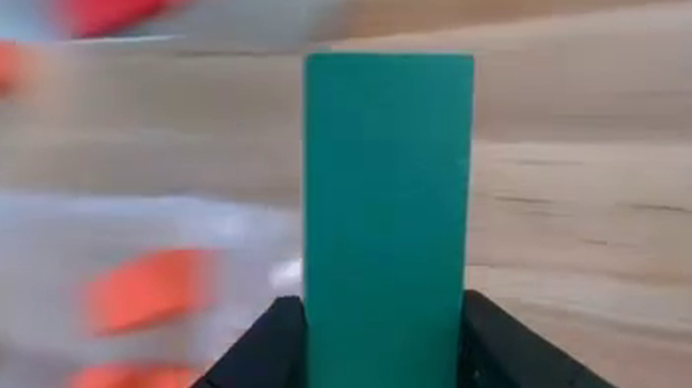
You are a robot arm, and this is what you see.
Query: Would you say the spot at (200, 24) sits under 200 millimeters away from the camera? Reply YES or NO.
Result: NO
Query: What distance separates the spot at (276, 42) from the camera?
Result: Approximately 303 millimeters
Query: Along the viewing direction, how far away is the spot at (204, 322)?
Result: Approximately 325 millimeters
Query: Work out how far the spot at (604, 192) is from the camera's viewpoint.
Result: Approximately 223 millimeters
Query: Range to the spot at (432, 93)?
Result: Approximately 93 millimeters
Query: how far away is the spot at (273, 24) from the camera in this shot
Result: Approximately 305 millimeters
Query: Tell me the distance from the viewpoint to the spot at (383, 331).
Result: Approximately 96 millimeters
